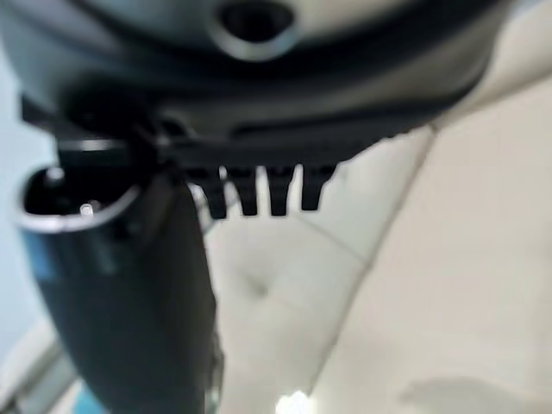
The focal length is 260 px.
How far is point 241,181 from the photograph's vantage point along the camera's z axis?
11.0 cm

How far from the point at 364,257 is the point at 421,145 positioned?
0.392m

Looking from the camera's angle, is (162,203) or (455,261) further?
(455,261)

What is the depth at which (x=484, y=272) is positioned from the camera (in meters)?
0.383

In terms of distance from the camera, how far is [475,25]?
0.046 meters

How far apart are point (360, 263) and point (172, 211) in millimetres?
542

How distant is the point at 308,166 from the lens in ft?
0.263

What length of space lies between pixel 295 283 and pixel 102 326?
0.469m

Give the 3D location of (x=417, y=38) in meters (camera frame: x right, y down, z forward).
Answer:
(0.026, -0.031, 0.046)

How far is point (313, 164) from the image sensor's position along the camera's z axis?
79 millimetres

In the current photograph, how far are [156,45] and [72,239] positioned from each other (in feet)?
0.147

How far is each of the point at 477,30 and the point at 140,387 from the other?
0.128 metres

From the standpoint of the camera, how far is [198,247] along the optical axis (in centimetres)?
8.7

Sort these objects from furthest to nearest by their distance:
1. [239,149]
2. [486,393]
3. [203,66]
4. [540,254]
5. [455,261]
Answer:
[455,261]
[540,254]
[486,393]
[239,149]
[203,66]

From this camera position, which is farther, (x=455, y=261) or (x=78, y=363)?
(x=455, y=261)

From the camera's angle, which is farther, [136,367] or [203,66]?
[136,367]

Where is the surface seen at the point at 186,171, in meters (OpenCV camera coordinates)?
(-0.030, -0.015, 0.088)

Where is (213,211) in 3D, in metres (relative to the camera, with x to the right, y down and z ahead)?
(-0.029, -0.002, 0.122)

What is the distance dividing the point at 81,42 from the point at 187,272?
61mm

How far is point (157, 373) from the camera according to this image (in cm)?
8.4

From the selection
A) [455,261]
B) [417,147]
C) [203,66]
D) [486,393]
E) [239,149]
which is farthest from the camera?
[417,147]

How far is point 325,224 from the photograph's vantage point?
0.590 metres

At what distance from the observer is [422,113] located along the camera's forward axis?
2.36 inches
